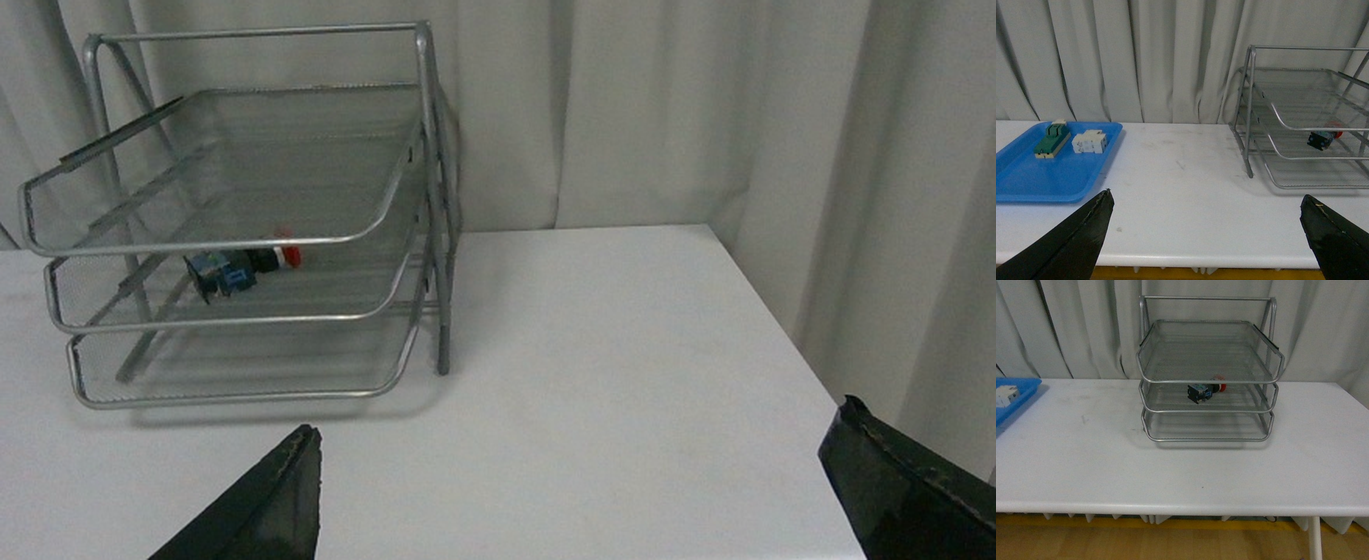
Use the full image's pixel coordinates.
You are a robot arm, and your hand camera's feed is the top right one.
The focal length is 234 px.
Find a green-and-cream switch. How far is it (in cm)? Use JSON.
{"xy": [1052, 140], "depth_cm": 59.0}
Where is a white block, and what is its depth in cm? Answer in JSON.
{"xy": [1089, 142], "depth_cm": 58.2}
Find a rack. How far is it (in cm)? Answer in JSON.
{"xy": [1248, 111], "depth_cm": 53.2}
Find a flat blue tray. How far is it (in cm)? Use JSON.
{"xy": [1031, 177], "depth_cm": 51.4}
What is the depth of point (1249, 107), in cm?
52.8
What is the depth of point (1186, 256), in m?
0.357
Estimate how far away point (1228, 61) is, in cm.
63.3
